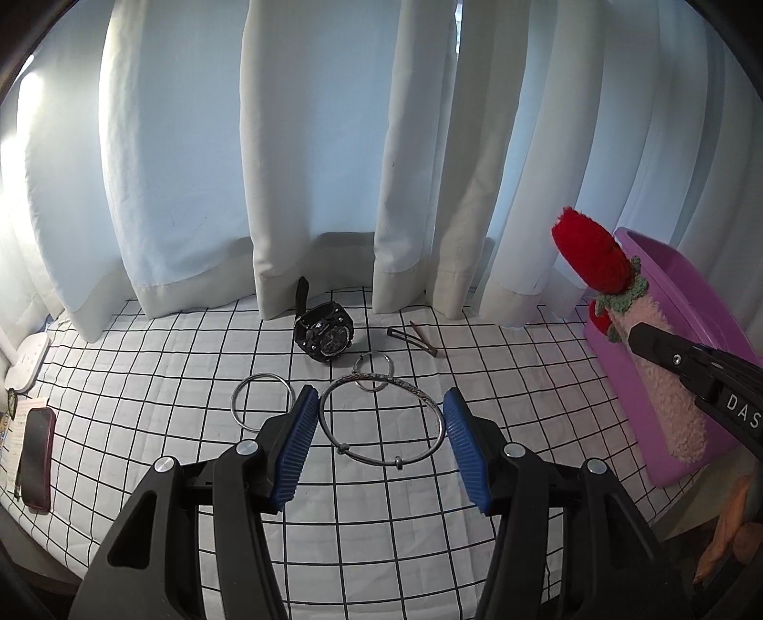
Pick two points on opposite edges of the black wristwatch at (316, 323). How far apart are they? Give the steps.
Physical size ≈ 6.7 cm
Opposite edges: (299, 347), (333, 301)
Size in pixels = √((333 − 299)² + (347 − 301)²) = 57 px
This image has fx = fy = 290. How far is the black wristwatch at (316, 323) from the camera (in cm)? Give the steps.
Distance = focal length × physical size / size in pixels = 290 × 6.7 / 57 = 34.1 cm
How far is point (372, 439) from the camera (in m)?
0.274
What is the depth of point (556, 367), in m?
0.359
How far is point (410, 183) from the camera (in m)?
0.282
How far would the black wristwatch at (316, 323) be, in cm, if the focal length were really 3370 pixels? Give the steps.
Distance = focal length × physical size / size in pixels = 3370 × 6.7 / 57 = 396.1 cm
